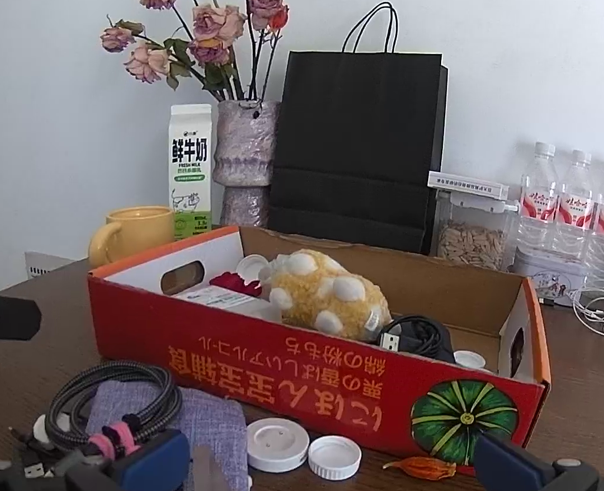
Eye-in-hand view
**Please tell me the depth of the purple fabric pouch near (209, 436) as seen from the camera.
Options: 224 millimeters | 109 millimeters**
224 millimeters

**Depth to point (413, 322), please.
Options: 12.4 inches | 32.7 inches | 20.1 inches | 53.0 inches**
12.4 inches

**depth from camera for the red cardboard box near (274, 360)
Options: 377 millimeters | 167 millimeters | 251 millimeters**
251 millimeters

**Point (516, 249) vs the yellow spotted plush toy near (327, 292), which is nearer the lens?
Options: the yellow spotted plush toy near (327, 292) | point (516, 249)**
the yellow spotted plush toy near (327, 292)

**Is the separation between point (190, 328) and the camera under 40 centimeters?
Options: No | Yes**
Yes

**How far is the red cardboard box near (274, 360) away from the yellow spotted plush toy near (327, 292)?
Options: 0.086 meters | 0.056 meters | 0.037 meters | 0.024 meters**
0.086 meters

